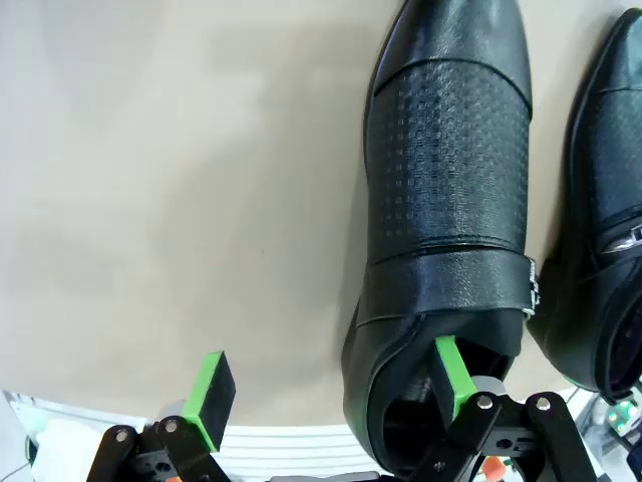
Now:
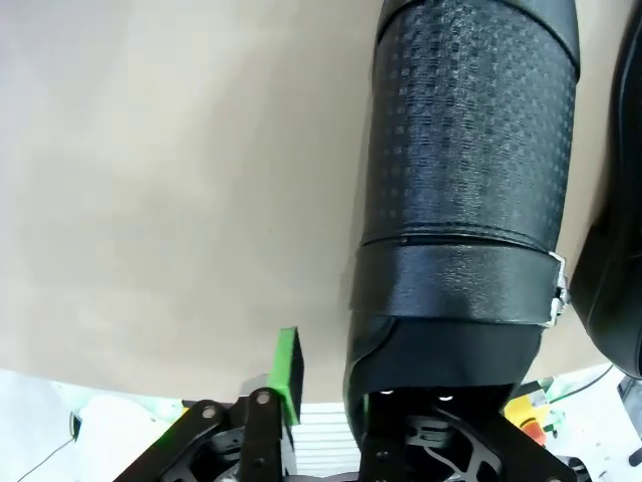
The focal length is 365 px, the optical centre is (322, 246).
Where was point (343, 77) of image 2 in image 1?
[341, 120]
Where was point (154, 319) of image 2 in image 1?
[140, 334]
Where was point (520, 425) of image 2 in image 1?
hidden
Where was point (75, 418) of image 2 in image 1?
[31, 442]
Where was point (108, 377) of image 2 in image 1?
[82, 392]
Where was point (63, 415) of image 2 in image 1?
[19, 438]
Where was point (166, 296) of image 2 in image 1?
[154, 311]
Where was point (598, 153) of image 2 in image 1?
[551, 195]
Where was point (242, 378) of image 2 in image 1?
hidden
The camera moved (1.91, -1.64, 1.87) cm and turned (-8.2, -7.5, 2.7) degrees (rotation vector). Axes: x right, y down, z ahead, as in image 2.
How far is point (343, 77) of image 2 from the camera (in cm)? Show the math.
Match in image 1: (341, 120)
Lens distortion: too large to triangulate
Depth by eye ≈ 14.0 cm
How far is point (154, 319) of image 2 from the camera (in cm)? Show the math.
Match in image 1: (140, 334)
Lens distortion: too large to triangulate
Depth by eye ≈ 20.8 cm
